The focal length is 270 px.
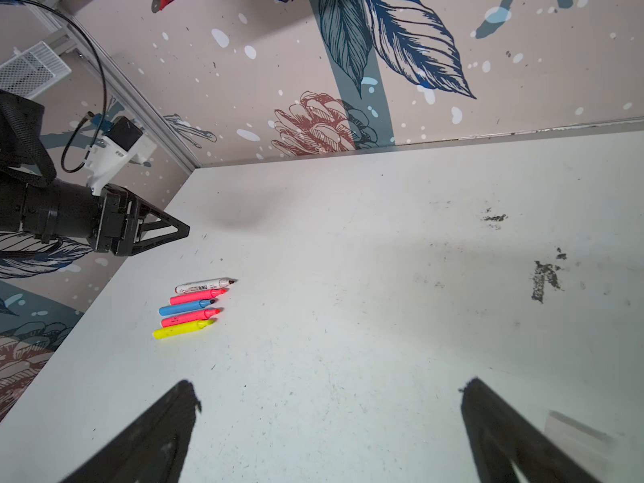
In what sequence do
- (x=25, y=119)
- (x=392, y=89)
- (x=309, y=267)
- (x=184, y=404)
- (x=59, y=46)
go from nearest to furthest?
(x=184, y=404)
(x=25, y=119)
(x=309, y=267)
(x=392, y=89)
(x=59, y=46)

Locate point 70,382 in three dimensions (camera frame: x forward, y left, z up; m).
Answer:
(0.512, 0.457, -0.239)

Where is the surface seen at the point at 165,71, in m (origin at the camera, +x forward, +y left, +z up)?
(0.625, 0.357, 0.365)

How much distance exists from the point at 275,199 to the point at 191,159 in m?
0.434

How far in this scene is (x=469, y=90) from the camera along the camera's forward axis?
0.417 m

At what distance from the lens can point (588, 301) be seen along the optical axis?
0.850 ft

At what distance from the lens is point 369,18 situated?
40.0 centimetres

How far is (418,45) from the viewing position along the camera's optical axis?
0.401 m

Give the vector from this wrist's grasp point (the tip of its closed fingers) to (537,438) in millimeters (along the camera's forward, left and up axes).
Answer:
(-28, -52, 3)

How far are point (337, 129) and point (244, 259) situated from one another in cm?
31.2

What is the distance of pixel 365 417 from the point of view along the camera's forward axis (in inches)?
11.28

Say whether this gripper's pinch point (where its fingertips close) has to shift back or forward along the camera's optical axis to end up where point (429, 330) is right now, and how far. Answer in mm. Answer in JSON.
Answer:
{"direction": "forward", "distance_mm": 211}

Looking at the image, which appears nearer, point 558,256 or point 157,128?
point 558,256

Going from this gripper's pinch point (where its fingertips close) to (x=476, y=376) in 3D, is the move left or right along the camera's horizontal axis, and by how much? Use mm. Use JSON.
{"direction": "right", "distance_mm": 151}

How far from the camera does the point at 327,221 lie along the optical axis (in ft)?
1.537

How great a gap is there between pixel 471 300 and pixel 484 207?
130mm

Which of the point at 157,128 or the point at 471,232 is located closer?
the point at 471,232

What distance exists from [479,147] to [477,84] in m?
0.089

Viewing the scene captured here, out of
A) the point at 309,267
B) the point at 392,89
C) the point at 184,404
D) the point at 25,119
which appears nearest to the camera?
the point at 184,404

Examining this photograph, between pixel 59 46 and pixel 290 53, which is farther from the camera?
pixel 59 46

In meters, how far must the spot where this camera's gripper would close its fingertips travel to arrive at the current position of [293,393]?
0.270

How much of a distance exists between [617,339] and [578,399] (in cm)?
6.4

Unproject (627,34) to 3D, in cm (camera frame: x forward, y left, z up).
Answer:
(30.5, -36.1, 22.9)

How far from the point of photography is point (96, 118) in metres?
0.667

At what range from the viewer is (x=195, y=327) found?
44.5cm

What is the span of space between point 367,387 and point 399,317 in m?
0.083

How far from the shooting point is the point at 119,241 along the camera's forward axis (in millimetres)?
321
